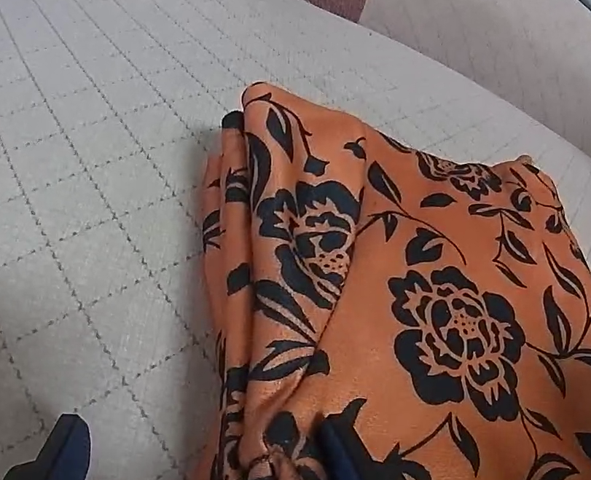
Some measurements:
[request] how about pixel (x=203, y=168), is it farther than 100 mm from the camera
[A] No [B] Yes
[reply] B
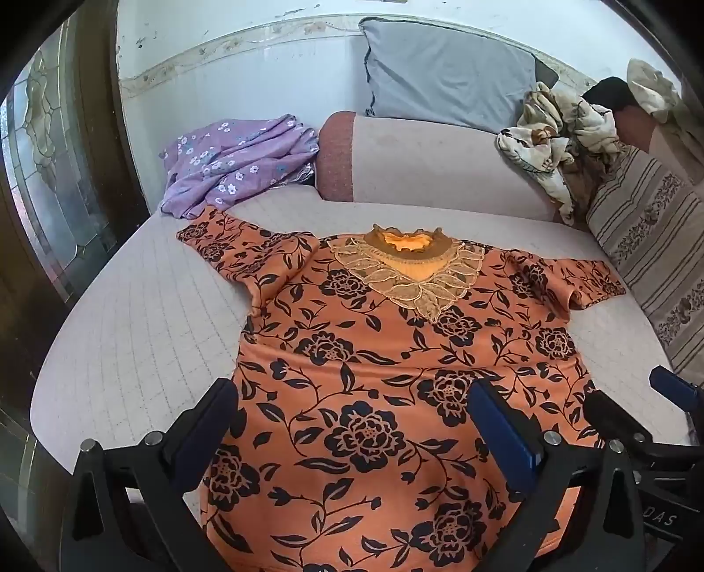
[request] how about pixel (x=225, y=193), is it farther than 900 mm from the camera
[A] No [B] Yes
[reply] A
